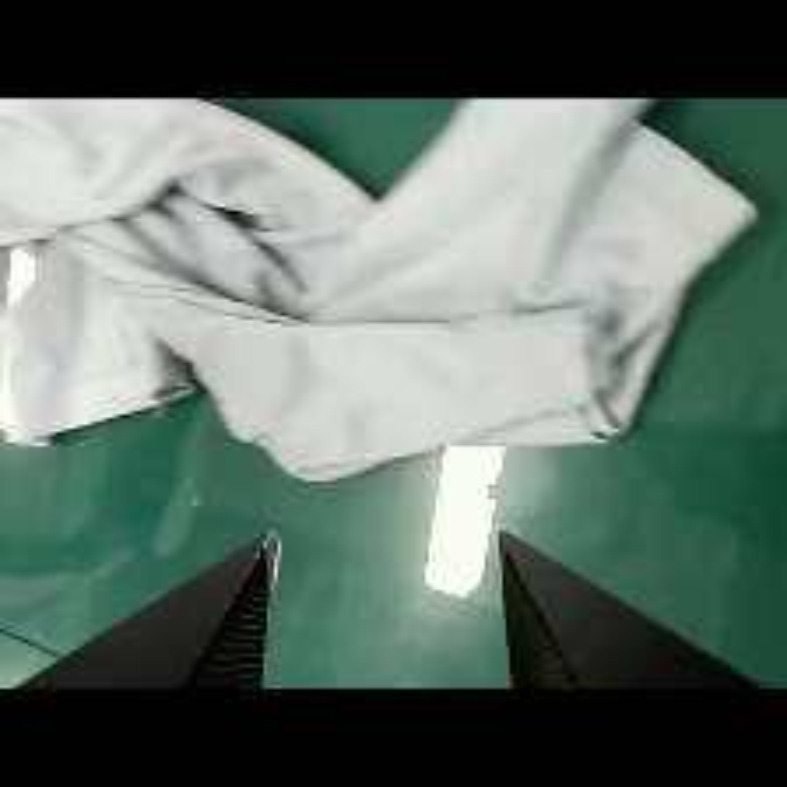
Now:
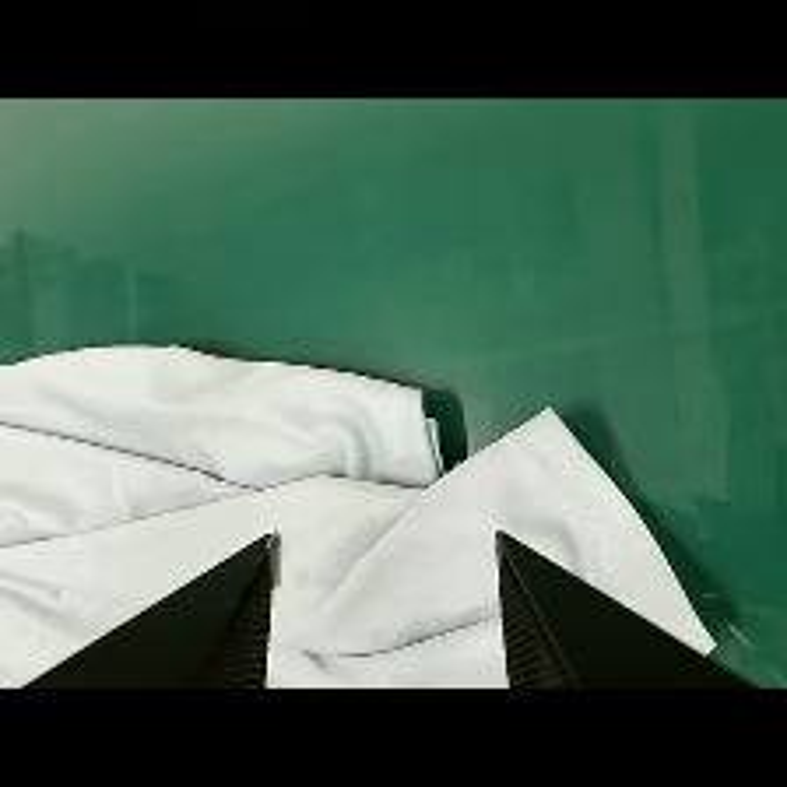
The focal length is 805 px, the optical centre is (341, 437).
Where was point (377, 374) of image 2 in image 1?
out of view
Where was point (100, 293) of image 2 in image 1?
out of view
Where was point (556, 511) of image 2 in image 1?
out of view
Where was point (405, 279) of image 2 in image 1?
out of view
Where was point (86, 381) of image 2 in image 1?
out of view
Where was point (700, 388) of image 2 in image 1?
out of view
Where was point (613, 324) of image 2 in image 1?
out of view
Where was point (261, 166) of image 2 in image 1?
out of view
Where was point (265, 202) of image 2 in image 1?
out of view
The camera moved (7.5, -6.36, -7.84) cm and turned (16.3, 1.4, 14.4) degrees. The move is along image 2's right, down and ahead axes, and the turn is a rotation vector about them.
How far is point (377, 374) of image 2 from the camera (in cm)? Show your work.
Match in image 1: out of view, so can't triangulate
Estimated depth: about 37.6 cm
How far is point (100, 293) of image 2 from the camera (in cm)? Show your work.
Match in image 1: out of view, so can't triangulate
Estimated depth: about 45.1 cm
